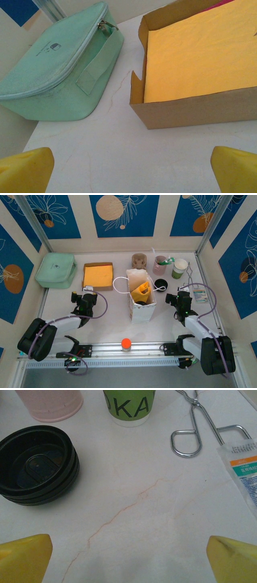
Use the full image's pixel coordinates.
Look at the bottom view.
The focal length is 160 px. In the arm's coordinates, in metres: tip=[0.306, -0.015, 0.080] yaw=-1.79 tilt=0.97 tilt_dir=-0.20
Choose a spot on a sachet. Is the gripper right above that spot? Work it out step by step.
Sachet: pixel (245, 474)
Going straight down, the gripper lands at: (131, 554)
Error right in the image ≈ 0.135 m
Error up in the image ≈ 0.087 m
Image right, in the arm's axes = (cos(yaw), sin(yaw)) = (cos(-1.79), sin(-1.79)) = (-0.217, -0.976)
Image up, in the arm's axes = (-sin(yaw), cos(yaw)) = (0.976, -0.217)
Move = error right * image right + error up * image up = 0.135 * (-0.217, -0.976) + 0.087 * (0.976, -0.217) = (0.056, -0.151) m
Goal = tip + move = (0.306, -0.015) + (0.056, -0.151) = (0.362, -0.166) m
Length of the move = sqrt(0.056^2 + (-0.151)^2) = 0.161 m
Lined up (within 0.02 m)? 0.161 >= 0.02, so no
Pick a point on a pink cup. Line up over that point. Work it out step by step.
Pink cup: pixel (50, 403)
Going straight down, the gripper lands at: (131, 554)
Error right in the image ≈ -0.114 m
Error up in the image ≈ 0.193 m
Image right, in the arm's axes = (cos(yaw), sin(yaw)) = (cos(-1.79), sin(-1.79)) = (-0.217, -0.976)
Image up, in the arm's axes = (-sin(yaw), cos(yaw)) = (0.976, -0.217)
Move = error right * image right + error up * image up = -0.114 * (-0.217, -0.976) + 0.193 * (0.976, -0.217) = (0.213, 0.069) m
Goal = tip + move = (0.306, -0.015) + (0.213, 0.069) = (0.519, 0.054) m
Length of the move = sqrt(0.213^2 + 0.069^2) = 0.224 m
Lined up before the move (within 0.02 m)? 0.224 >= 0.02, so no
